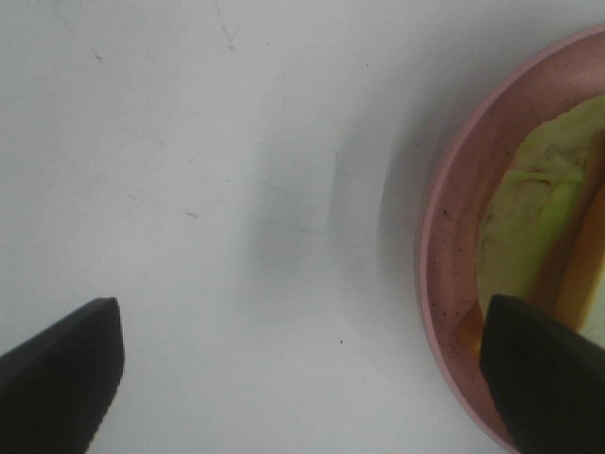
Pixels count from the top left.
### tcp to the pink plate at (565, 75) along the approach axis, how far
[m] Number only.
0.115

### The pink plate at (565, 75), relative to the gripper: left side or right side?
right

